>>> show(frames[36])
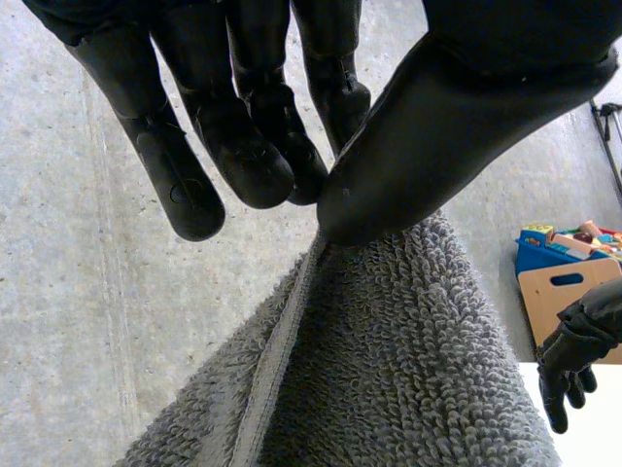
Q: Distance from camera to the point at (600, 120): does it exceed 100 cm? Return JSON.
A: {"result": true}
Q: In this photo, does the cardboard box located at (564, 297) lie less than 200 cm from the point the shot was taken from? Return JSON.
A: {"result": true}
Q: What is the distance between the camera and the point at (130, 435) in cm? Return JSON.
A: {"result_cm": 55.7}
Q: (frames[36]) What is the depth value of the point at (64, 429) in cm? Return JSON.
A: {"result_cm": 51.4}
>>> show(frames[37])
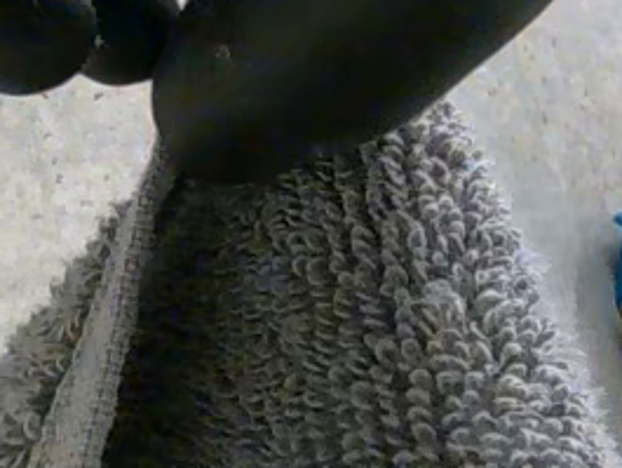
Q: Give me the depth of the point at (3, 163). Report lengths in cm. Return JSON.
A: {"result_cm": 74.1}
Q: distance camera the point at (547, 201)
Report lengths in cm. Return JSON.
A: {"result_cm": 130.2}
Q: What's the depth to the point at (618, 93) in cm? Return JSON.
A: {"result_cm": 149.8}
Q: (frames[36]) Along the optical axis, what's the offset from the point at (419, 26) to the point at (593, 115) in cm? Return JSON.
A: {"result_cm": 69.7}
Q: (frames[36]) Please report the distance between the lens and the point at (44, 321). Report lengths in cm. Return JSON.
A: {"result_cm": 52.9}
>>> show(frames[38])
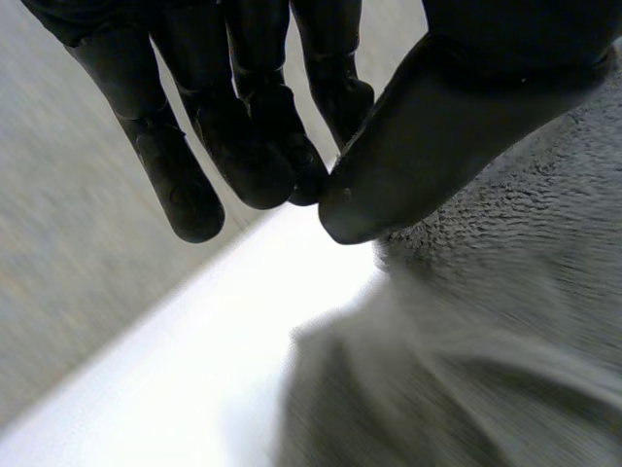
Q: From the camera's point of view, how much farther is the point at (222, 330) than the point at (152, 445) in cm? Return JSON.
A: {"result_cm": 10.5}
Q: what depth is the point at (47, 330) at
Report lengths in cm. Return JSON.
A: {"result_cm": 53.0}
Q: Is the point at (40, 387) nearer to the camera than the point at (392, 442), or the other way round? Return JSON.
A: {"result": "point at (392, 442)"}
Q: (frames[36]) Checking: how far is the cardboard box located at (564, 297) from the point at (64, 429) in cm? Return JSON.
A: {"result_cm": 124.5}
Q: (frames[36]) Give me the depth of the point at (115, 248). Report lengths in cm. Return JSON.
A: {"result_cm": 60.6}
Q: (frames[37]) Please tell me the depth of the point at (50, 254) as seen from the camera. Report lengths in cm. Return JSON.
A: {"result_cm": 75.7}
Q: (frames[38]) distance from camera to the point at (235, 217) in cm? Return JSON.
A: {"result_cm": 67.1}
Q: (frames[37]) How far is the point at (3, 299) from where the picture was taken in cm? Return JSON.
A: {"result_cm": 71.7}
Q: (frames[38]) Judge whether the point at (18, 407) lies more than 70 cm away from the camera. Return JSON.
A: {"result": false}
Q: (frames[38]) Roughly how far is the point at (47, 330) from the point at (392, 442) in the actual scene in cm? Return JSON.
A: {"result_cm": 52.2}
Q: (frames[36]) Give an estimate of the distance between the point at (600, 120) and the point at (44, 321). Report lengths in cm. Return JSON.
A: {"result_cm": 243.5}
